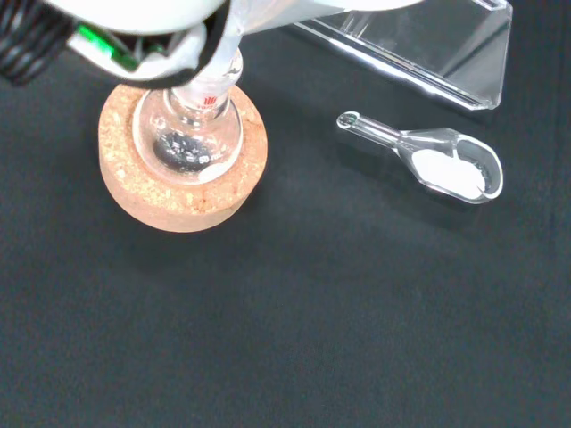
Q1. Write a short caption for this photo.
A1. A glass flask on a round stand and a clear scoop of white powder sit on a dark surface.

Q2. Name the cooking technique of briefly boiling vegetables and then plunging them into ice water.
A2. Blanching

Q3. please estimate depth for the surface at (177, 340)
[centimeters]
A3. 25.6 cm or so.

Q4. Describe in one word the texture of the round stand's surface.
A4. Speckled

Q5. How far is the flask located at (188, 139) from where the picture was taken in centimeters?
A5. Estimated at 24.4 cm.

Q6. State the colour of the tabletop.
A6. The tabletop is a very dark grey, almost black.

